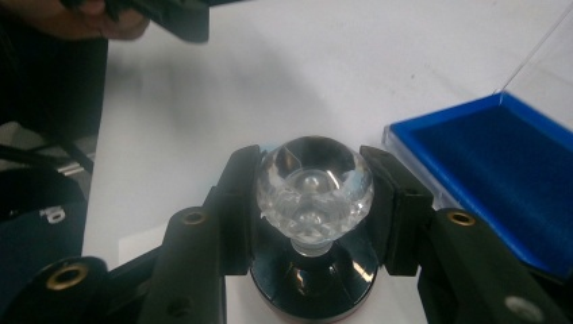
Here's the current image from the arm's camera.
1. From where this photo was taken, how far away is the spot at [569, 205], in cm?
13.0 cm.
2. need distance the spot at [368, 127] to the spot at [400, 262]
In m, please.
0.131 m.
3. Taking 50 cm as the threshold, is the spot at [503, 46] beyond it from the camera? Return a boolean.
False
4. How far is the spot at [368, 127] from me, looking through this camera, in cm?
19.7 cm.
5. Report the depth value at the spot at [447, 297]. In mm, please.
61 mm.
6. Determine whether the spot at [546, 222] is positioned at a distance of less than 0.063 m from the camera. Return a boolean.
False
